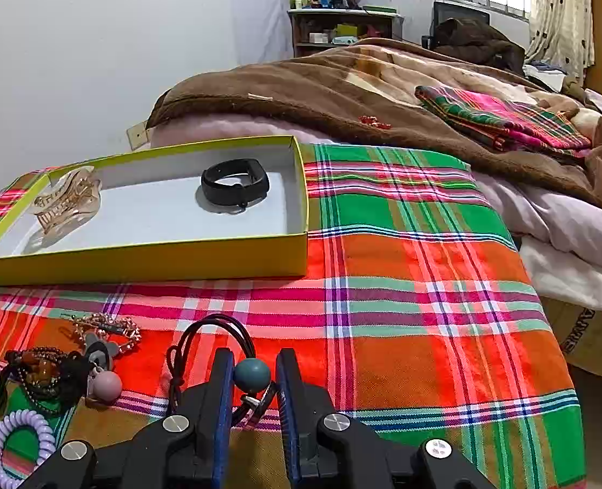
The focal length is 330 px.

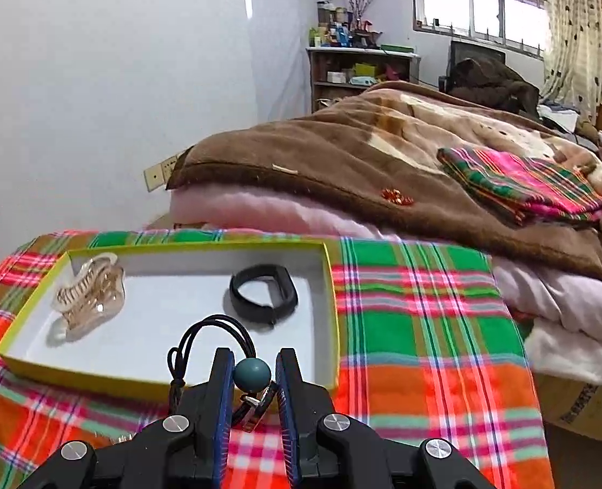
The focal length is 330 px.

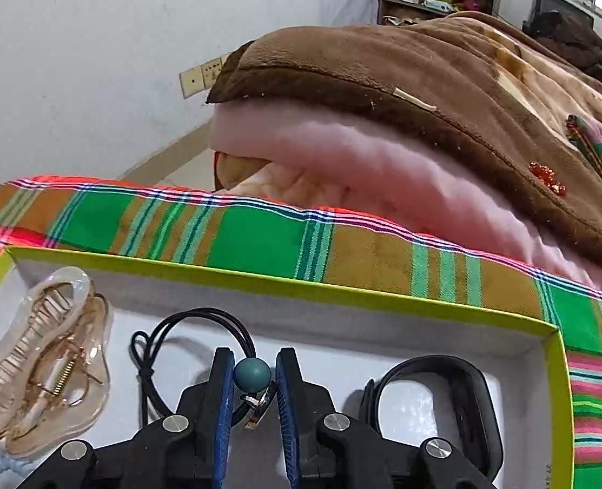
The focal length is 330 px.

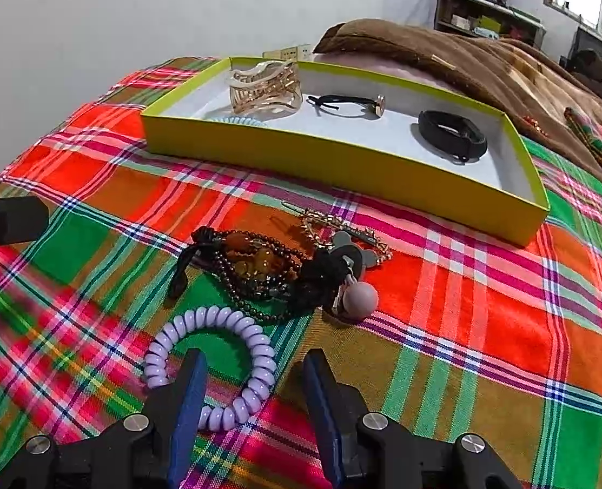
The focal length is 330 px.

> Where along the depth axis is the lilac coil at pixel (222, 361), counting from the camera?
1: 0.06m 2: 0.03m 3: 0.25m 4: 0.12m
4
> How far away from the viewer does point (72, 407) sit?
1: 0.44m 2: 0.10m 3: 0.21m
2
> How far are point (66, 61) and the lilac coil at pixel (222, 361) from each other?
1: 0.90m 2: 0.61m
1
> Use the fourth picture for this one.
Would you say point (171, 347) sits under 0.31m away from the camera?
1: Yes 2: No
1
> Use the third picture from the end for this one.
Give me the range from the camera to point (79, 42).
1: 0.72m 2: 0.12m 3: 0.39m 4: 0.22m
1
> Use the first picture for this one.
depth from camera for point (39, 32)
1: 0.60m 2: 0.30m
1
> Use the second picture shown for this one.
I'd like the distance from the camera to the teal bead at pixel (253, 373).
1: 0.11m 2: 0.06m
1
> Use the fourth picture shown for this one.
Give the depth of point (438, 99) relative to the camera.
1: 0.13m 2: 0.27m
2
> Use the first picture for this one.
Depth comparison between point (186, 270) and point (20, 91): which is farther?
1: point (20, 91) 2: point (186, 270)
1
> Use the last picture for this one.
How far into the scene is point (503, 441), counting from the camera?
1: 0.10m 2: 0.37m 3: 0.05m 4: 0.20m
1
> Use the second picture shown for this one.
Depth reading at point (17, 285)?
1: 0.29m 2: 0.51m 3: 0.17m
1
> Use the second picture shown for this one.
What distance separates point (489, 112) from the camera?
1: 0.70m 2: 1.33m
2
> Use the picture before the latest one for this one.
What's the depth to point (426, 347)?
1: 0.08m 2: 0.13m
2
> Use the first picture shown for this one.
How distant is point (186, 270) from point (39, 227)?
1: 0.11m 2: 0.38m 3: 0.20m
3
